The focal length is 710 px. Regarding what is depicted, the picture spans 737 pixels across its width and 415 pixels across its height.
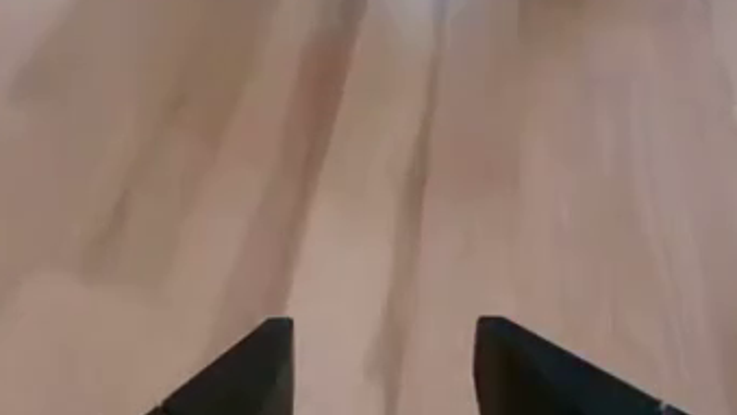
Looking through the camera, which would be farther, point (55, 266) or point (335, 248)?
point (335, 248)

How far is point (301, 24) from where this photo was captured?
15.17 inches

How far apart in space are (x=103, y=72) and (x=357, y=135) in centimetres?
12.2

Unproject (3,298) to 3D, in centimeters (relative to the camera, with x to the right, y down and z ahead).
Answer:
(-12.7, 3.2, 23.7)

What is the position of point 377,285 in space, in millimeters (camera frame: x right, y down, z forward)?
(3, 32, 287)

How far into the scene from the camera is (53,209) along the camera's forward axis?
10.47 inches

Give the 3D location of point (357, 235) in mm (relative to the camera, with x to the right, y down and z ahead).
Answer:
(-5, 12, 301)

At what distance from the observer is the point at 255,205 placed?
296 millimetres

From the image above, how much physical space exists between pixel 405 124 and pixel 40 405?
21.2 centimetres

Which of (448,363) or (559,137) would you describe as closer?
(448,363)

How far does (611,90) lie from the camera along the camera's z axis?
0.427m

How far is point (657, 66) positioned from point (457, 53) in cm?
13.9

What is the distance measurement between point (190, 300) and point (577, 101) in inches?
10.04

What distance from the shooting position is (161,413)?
7.1 centimetres

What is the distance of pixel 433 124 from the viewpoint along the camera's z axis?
36.2cm

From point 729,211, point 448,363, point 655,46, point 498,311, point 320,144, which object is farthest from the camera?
point 655,46

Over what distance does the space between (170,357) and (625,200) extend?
239 millimetres

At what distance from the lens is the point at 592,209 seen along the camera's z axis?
13.91 inches

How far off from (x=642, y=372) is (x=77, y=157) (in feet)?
0.815

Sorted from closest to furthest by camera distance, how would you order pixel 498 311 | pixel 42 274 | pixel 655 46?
pixel 42 274
pixel 498 311
pixel 655 46

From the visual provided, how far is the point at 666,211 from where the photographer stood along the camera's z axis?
1.206ft

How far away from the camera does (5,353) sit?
8.85 inches

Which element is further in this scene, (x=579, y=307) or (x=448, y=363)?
(x=579, y=307)
